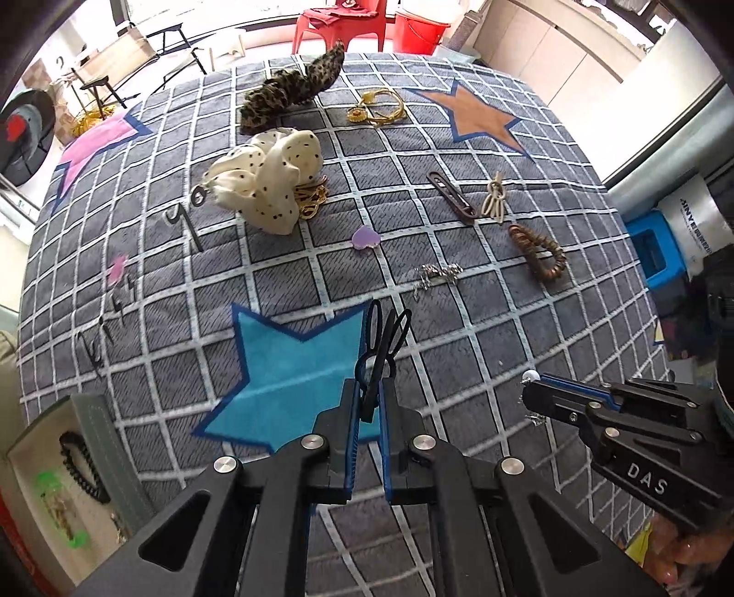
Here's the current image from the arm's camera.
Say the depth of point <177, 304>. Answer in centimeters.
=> about 15.6cm
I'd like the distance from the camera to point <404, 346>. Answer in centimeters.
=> about 17.4cm
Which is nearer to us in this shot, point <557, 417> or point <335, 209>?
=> point <557, 417>
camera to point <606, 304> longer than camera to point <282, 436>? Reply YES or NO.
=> YES
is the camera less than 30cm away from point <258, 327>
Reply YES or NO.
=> YES
